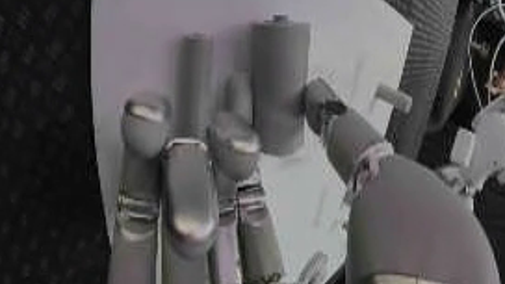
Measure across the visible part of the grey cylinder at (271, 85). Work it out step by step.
Actual span ~ 3.1 cm
Endpoints: (251, 85), (305, 85)
Span in pixels = 305 - 251 = 54 px
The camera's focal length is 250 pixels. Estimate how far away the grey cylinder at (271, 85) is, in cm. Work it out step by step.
Distance = focal length * actual span / span in pixels = 250 * 3.1 / 54 = 14.4 cm
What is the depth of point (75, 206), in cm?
10.0
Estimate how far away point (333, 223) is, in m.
0.34
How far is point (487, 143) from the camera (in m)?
0.35
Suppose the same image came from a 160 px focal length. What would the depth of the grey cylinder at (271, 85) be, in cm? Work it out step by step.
Distance = focal length * actual span / span in pixels = 160 * 3.1 / 54 = 9.2 cm
